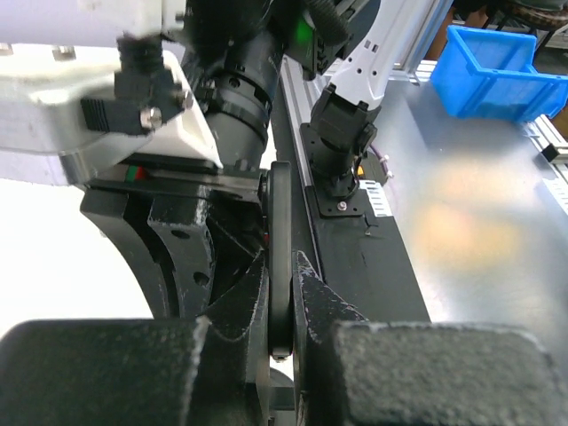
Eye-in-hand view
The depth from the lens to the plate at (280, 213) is 12.1 cm.
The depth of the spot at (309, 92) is 68.5 cm.
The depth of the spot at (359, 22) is 21.1 cm.
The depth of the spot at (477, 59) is 74.8 cm.
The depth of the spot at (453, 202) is 58.1 cm.
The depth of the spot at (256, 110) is 18.2 cm.
